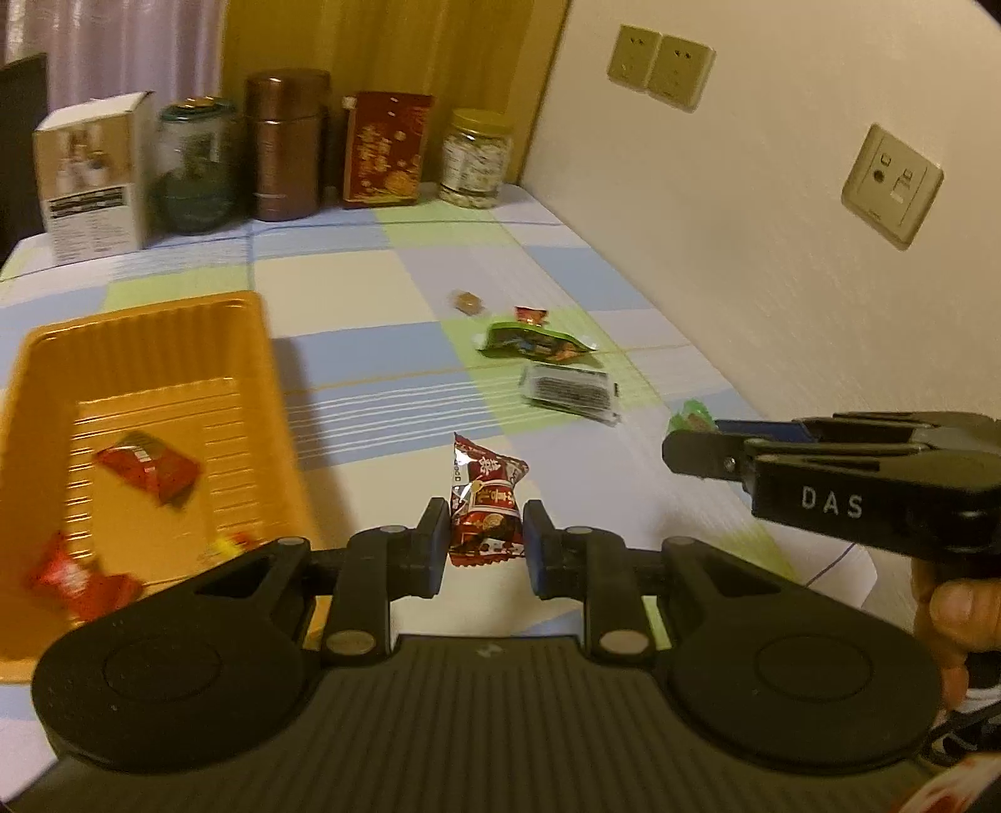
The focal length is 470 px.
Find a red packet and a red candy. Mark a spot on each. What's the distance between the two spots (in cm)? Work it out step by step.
Red packet: at (387, 125), depth ≈ 51.9 cm
Red candy: at (485, 509), depth ≈ 14.7 cm
Difference across the image ≈ 40.4 cm
Depth difference = 51.9 - 14.7 = 37.2 cm
Distance = sqrt(difference across the image^2 + depth difference^2) = sqrt(40.4^2 + 37.2^2) = 54.9 cm
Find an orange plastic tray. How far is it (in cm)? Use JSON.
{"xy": [186, 371], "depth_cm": 32.2}
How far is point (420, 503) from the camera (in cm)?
30.5
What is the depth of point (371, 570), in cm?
8.3
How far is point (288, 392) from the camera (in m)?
0.347
